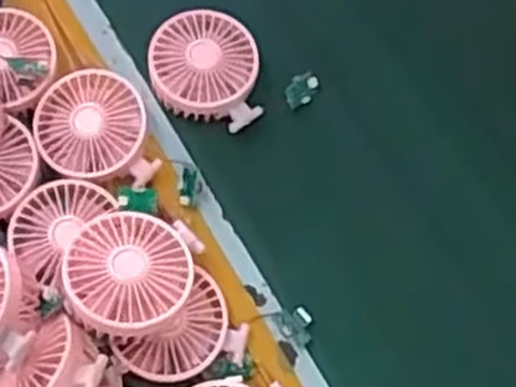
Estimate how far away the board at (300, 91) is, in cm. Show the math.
Opposite edges: (299, 74), (298, 109)
Real size ≈ 2.9 cm
Apparent size = sqrt((299 - 298)^2 + (109 - 74)^2) = 35 px
Focal length ≈ 840 px
Distance = focal length * real size / apparent size = 840 * 2.9 / 35 = 69.6 cm
